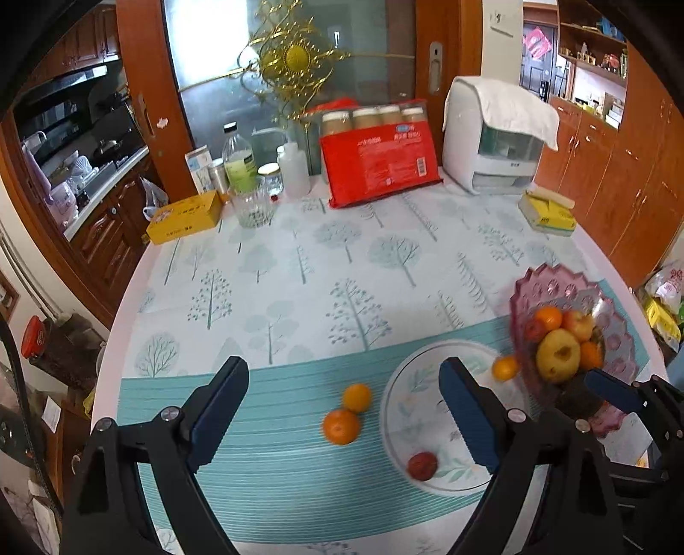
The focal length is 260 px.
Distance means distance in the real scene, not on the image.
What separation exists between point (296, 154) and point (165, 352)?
46.7cm

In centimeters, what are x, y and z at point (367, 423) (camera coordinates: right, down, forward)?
(3.1, 15.3, 27.3)

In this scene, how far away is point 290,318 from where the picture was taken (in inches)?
14.65

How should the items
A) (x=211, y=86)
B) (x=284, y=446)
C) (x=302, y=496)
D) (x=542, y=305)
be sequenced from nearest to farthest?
(x=302, y=496) → (x=284, y=446) → (x=542, y=305) → (x=211, y=86)

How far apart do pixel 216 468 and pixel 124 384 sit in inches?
8.73

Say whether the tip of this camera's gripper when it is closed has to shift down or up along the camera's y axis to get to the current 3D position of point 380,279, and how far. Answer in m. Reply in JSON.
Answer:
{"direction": "up", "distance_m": 0.050}

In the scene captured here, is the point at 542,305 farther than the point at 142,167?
No

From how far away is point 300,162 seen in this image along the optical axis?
52.9 cm

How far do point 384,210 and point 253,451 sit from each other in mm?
492

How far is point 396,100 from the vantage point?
0.561 metres

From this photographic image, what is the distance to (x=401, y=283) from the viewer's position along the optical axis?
1.315ft

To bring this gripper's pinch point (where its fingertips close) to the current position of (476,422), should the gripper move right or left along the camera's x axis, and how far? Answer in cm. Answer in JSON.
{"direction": "right", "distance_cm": 4.6}

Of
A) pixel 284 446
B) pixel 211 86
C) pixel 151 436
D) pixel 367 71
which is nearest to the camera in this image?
pixel 151 436

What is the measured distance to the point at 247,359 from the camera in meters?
0.331

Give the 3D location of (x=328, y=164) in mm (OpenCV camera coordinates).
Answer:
(-24, -246, 473)

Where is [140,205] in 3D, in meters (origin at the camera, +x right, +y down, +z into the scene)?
(-1.315, -0.551, 1.292)

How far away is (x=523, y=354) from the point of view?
0.236 m

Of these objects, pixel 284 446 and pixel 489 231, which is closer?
pixel 284 446

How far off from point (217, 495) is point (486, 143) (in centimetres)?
77.0

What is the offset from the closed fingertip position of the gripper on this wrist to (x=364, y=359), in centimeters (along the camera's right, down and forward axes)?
(3.1, 5.4, 19.4)

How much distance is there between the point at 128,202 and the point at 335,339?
1.671 meters

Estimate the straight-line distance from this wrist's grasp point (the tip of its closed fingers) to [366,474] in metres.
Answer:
0.197

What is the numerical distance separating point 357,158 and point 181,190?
0.506 m

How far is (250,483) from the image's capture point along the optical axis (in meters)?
0.226

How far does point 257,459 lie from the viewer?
0.247 meters

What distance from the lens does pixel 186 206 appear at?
0.529m
